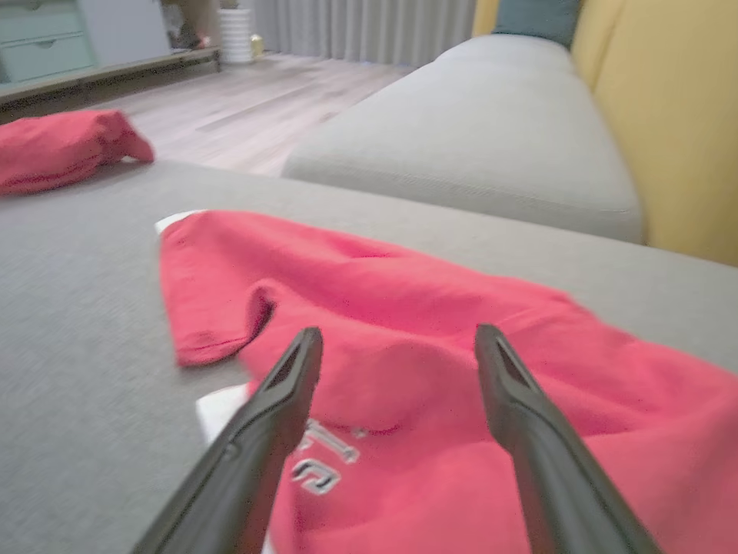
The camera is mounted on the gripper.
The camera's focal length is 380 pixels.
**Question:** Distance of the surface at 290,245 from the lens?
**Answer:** Around 0.232 meters

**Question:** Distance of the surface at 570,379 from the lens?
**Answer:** Around 0.144 meters

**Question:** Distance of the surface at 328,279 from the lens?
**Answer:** Around 0.207 meters

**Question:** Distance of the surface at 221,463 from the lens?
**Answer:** Around 0.067 meters

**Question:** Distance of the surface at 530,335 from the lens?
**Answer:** Around 0.153 meters

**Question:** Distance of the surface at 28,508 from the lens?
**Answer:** Around 0.150 meters

